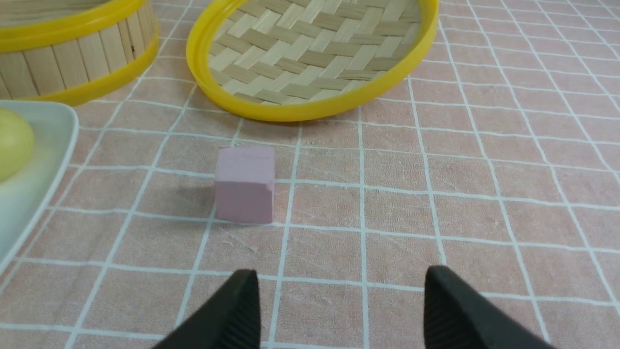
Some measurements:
**Question:** Measure how far the spot at pixel (372, 133) and the yellow bun @ (7, 143) are from each other. In millimetres, please. A rough figure will do.
**Answer:** Just about 247 millimeters.

**Question:** Taking depth into account, what's the distance between the spot at pixel (579, 164) and the spot at pixel (401, 193) in millimetres? A rough figure will do.
**Answer:** It's about 148 millimeters.

**Question:** Give me the range from the camera to the yellow bun @ (7, 143). In millimetres, please. A rough figure will do.
**Answer:** 284 millimeters.

**Question:** If I'm looking through this camera, how far away is the spot at pixel (184, 11) in millimetres? A rough figure will do.
**Answer:** 517 millimeters, roughly.

**Question:** For this image, determine the depth of the spot at pixel (314, 251). In millimetres, please. A rough figure will do.
**Answer:** Its depth is about 272 millimeters.

**Question:** distance camera the spot at pixel (372, 133)
In millimetres, please. A rough figure will do.
**Answer:** It's about 362 millimeters away.

**Question:** depth from camera for the spot at pixel (401, 193)
In millimetres, please. A rough figure will do.
**Answer:** It's roughly 312 millimeters from the lens.

**Question:** Determine whether the spot at pixel (579, 164) or the spot at pixel (185, 217) is closer to the camera.
**Answer:** It's the spot at pixel (185, 217).

